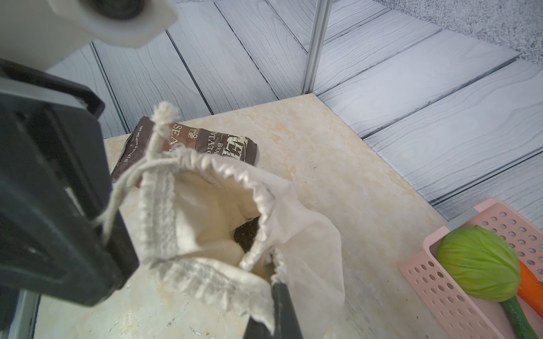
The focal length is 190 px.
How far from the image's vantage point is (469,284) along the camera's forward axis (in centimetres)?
26.9

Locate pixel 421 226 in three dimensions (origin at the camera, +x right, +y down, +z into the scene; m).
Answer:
(0.300, 0.085, 0.374)

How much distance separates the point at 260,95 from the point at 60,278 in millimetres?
618

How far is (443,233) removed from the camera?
0.278m

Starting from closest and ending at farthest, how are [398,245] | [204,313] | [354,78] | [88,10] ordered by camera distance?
1. [88,10]
2. [204,313]
3. [398,245]
4. [354,78]

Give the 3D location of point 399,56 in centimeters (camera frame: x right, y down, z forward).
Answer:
(30.6, -27.1, 44.5)

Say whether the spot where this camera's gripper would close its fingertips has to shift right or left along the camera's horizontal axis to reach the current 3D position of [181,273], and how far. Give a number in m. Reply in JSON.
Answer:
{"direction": "left", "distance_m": 0.040}

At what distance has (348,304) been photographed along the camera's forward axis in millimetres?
289

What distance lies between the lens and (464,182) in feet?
1.217

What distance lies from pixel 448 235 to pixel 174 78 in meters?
0.649

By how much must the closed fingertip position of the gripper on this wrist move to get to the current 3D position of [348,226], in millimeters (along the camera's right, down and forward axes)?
(153, 31, 269)

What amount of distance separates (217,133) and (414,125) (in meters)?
0.439

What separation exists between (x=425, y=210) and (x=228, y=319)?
1.392ft

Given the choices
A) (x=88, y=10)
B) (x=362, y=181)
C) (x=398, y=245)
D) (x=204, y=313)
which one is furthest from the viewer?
(x=362, y=181)

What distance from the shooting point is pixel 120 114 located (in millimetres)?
482

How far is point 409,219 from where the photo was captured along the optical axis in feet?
1.251

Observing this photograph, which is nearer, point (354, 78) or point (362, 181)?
point (362, 181)

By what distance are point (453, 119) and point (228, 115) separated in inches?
19.98

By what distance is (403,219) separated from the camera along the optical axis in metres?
0.381

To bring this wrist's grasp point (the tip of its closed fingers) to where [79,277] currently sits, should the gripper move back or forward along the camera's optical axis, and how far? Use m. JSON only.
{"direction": "back", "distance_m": 0.023}

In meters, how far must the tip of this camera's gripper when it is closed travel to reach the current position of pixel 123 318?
0.294

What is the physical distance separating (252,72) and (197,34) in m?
0.164

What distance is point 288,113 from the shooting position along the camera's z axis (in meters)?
0.564

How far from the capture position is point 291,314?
2.84 inches

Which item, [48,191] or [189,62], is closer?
[48,191]

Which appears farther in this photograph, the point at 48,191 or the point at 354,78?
the point at 354,78

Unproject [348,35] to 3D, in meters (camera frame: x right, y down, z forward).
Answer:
(0.220, -0.374, 0.524)
